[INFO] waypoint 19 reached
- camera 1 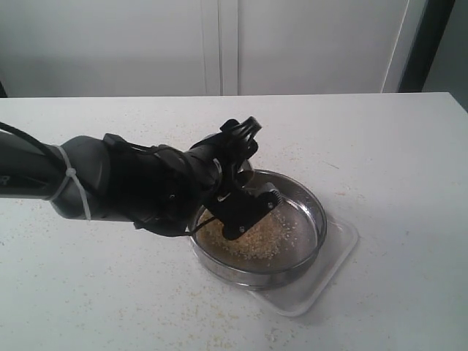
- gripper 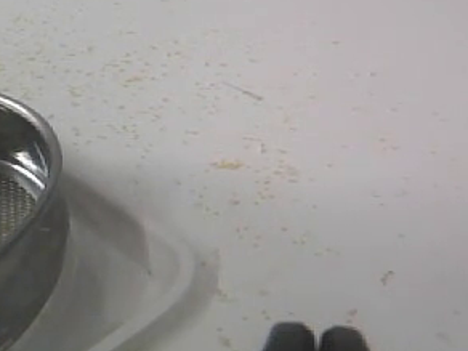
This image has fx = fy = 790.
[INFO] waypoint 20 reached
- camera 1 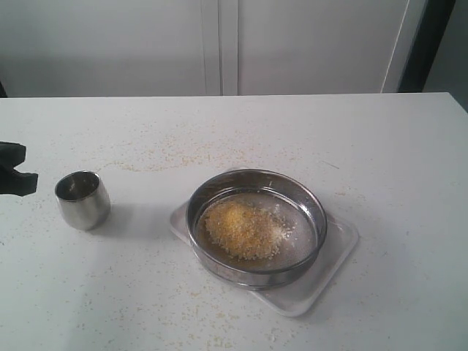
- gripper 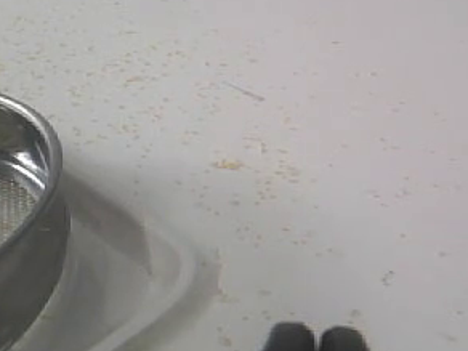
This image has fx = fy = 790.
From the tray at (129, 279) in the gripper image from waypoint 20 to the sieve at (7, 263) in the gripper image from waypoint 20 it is 6 centimeters.
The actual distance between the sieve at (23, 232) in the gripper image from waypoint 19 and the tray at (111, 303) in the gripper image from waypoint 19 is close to 5 centimeters.
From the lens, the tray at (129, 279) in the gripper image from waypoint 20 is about 35 centimeters away.
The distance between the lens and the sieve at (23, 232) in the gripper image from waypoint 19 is 31 centimeters.
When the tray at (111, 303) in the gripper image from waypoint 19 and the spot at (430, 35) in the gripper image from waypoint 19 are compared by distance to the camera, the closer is the tray at (111, 303) in the gripper image from waypoint 19.
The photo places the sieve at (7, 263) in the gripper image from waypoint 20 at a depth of 30 centimeters.
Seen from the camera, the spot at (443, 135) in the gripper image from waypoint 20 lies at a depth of 42 centimeters.
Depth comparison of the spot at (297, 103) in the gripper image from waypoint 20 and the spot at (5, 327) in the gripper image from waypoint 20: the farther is the spot at (297, 103) in the gripper image from waypoint 20.
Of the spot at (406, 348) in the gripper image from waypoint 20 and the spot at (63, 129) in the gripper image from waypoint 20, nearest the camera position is the spot at (406, 348) in the gripper image from waypoint 20.
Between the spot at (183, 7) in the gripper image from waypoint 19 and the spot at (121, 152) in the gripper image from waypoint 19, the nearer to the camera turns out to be the spot at (121, 152) in the gripper image from waypoint 19.
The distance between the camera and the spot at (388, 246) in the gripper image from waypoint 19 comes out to 35 centimeters.
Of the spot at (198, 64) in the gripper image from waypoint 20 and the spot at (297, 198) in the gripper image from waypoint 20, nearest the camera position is the spot at (297, 198) in the gripper image from waypoint 20.
